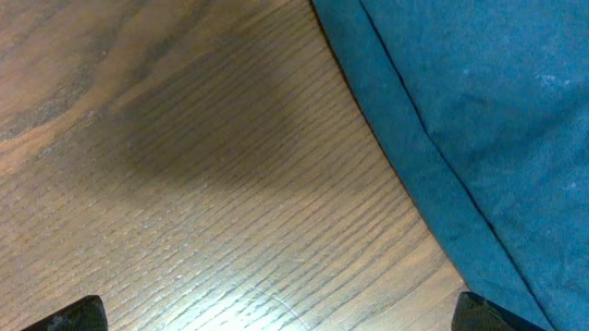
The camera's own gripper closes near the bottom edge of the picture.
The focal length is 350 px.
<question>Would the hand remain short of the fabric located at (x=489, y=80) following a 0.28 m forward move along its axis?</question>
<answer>no</answer>
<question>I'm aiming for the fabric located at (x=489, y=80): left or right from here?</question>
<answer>right</answer>
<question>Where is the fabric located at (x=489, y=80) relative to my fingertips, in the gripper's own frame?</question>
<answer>right: 0.109 m; up: 0.050 m; forward: 0.118 m</answer>
